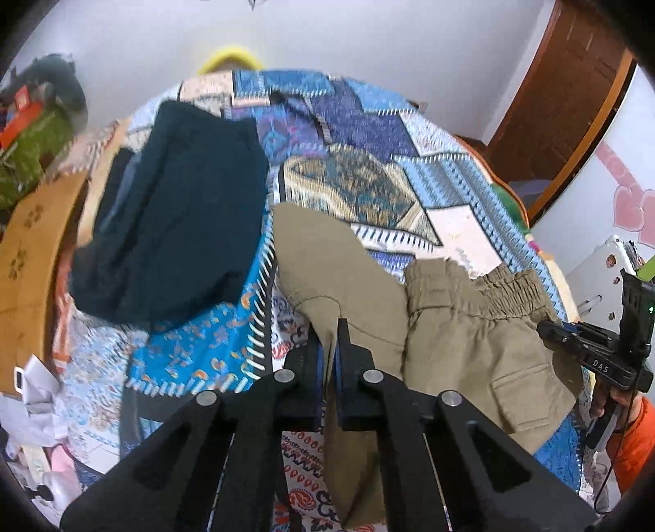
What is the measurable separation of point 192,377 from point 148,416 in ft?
0.281

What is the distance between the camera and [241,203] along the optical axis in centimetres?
28.8

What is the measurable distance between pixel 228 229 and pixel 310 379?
22.9cm

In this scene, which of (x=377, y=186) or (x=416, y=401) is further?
(x=377, y=186)

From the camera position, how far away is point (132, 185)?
0.779ft

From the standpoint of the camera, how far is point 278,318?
20.1cm

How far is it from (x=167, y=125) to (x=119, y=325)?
27.6 centimetres

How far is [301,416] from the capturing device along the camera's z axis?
0.064 m

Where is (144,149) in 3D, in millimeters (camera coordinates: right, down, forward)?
(-256, -159, 253)

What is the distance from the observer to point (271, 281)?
0.731 ft

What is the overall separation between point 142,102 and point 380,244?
4.766 ft

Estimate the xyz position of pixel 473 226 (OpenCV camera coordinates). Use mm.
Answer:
(242, -62, 371)

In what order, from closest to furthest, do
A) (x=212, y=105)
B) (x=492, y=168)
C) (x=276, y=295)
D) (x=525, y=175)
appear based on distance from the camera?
(x=276, y=295), (x=212, y=105), (x=525, y=175), (x=492, y=168)

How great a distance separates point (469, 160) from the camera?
454 millimetres

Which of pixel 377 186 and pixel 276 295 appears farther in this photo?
pixel 377 186

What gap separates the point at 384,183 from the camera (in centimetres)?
34.7

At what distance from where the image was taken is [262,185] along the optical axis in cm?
30.3
